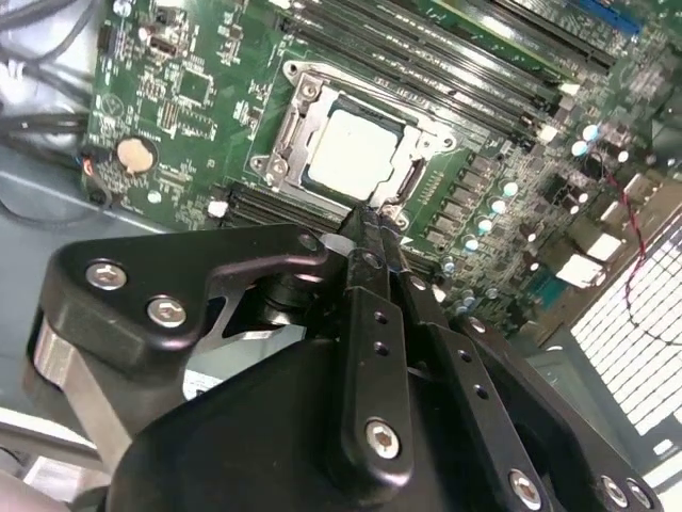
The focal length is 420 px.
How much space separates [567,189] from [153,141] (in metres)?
0.238

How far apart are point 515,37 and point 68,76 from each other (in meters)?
0.242

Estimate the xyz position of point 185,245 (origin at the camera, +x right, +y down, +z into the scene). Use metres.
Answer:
(-0.031, -0.002, 0.086)

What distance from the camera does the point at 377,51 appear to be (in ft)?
0.696

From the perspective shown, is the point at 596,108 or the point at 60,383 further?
the point at 596,108

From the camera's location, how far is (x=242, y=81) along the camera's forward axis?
8.81 inches

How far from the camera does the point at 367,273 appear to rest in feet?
0.371

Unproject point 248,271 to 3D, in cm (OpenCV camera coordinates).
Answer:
(-2.0, 0.4, 9.2)

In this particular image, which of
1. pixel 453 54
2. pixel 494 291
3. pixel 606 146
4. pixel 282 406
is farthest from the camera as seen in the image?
pixel 494 291

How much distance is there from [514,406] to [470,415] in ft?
0.102

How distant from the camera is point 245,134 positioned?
0.238m

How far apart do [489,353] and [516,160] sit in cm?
16.9

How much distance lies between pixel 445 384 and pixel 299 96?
18.0 cm

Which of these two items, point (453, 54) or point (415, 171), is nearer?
point (453, 54)

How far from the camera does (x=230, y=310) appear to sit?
9.5 centimetres

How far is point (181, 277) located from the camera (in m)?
0.077

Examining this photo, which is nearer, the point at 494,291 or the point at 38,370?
the point at 38,370

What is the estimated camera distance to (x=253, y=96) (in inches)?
8.95

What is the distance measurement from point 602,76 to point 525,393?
0.197m

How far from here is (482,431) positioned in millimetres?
71

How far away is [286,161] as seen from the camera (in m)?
0.240

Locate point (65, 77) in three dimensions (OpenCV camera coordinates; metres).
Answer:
(-0.156, -0.101, 0.238)

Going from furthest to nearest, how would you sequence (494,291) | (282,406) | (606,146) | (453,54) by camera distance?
(494,291) → (606,146) → (453,54) → (282,406)
